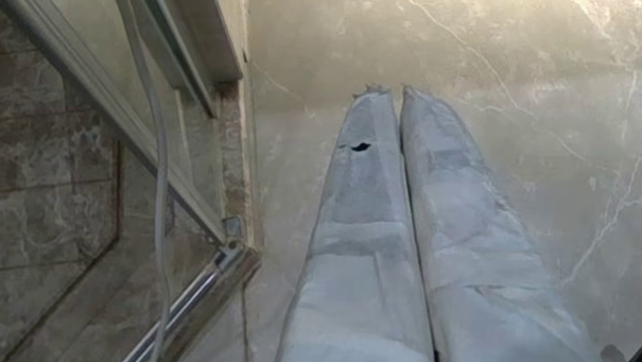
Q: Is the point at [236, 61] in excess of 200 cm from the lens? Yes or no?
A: No.
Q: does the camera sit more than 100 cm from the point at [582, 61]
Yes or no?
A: No.
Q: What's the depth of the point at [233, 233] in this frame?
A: 66.3 cm.
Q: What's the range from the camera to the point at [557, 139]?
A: 72.5 cm.
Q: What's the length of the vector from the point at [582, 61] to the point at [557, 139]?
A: 10.0 cm.
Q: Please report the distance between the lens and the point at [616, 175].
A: 71.0 cm.
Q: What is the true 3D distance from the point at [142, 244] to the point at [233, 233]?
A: 9.5 cm.
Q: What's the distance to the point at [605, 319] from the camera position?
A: 66.8 cm.
